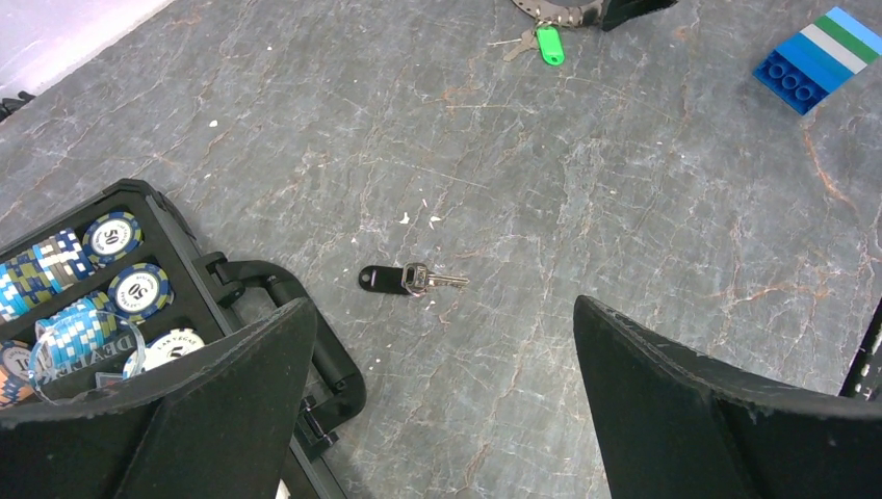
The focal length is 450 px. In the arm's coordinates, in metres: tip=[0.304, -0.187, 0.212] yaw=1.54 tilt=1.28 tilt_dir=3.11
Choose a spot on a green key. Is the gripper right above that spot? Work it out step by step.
Green key: pixel (546, 33)
Spot straight below the gripper: (447, 379)
Offset right in the image: about 0.103 m
Offset up in the image: about 0.337 m
Image right, in the arm's axes = (cos(yaw), sin(yaw)) = (cos(1.54), sin(1.54)) = (0.031, 1.000)
Image up, in the arm's axes = (-sin(yaw), cos(yaw)) = (-1.000, 0.031)
Move = offset right * image right + offset up * image up = 0.103 * (0.031, 1.000) + 0.337 * (-1.000, 0.031) = (-0.334, 0.113) m
New position = tip + move = (0.304, -0.187) + (-0.334, 0.113) = (-0.030, -0.074) m
Distance to move = sqrt((-0.334)^2 + 0.113^2) = 0.353 m
Lined up (within 0.02 m)? 0.353 >= 0.02, so no
